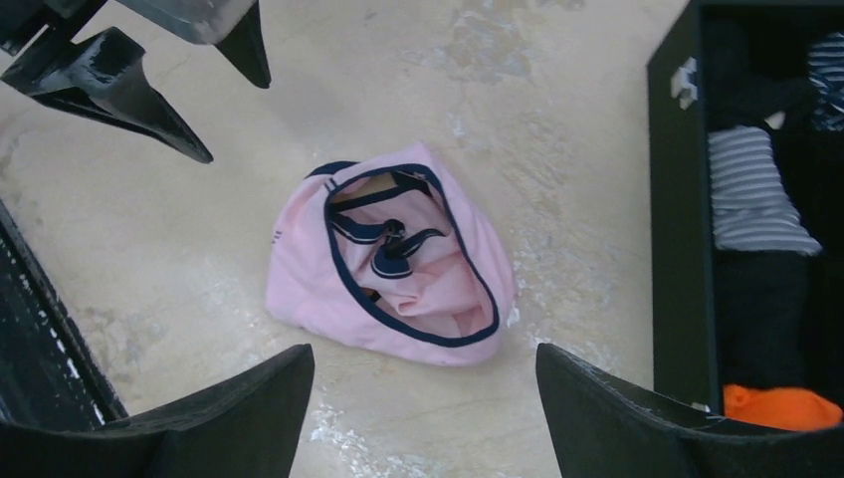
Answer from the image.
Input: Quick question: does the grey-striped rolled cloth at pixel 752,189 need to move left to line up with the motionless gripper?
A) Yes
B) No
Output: A)
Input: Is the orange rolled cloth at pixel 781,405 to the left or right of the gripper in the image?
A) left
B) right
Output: B)
